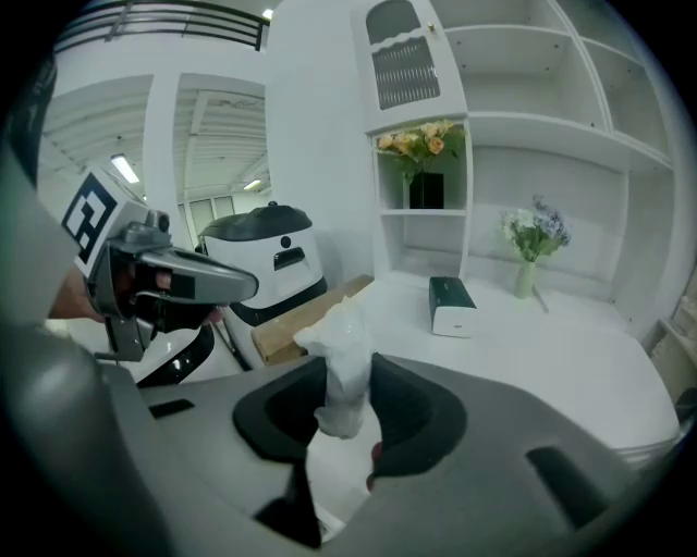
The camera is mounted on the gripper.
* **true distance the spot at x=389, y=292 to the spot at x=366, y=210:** 48 centimeters
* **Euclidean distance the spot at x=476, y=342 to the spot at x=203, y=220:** 754 centimeters
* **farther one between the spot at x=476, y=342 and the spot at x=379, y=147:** the spot at x=379, y=147
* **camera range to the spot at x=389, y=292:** 53 centimeters
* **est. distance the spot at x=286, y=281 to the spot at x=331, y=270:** 46 centimeters
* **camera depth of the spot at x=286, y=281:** 72 centimeters
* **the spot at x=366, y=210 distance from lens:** 81 centimeters
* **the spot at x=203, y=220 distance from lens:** 468 centimeters
